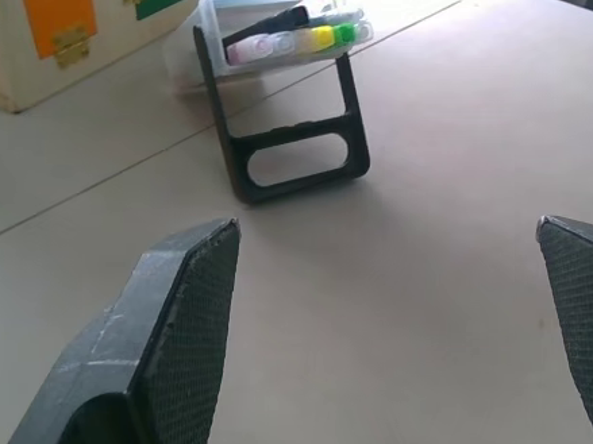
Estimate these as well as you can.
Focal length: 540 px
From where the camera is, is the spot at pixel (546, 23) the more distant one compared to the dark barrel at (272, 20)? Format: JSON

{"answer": true}

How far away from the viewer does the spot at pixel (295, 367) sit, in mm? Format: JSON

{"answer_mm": 205}

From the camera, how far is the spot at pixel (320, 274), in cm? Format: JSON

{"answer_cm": 24.3}

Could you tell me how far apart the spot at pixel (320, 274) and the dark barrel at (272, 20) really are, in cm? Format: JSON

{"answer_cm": 12.1}

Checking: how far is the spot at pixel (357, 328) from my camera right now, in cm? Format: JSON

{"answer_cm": 22.0}

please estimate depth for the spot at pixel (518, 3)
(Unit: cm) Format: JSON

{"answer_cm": 53.5}

